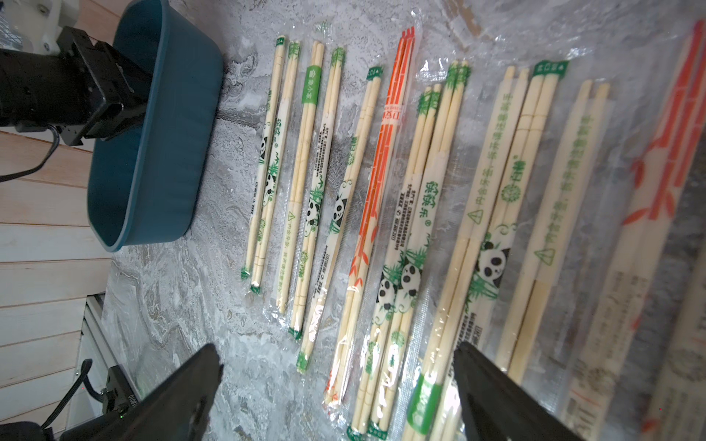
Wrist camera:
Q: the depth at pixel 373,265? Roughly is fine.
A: The depth is 16 centimeters.
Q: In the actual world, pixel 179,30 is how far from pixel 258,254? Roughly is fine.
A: About 20 centimeters.
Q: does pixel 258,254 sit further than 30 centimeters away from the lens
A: No
